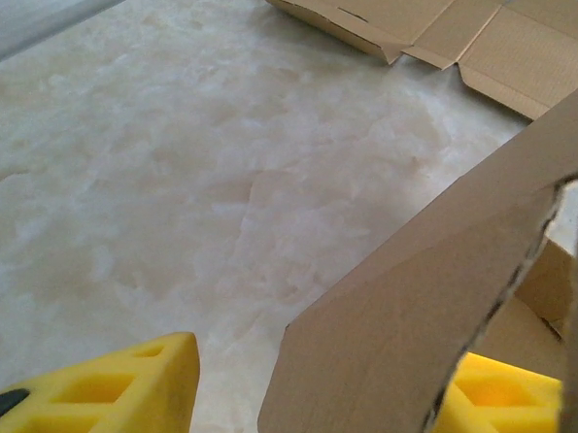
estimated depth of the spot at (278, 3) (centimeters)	37.6
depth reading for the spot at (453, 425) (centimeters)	5.9
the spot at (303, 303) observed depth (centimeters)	24.4
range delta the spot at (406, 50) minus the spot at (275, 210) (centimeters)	9.8
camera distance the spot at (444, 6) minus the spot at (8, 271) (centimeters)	20.3
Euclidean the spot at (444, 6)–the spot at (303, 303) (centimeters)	40.0
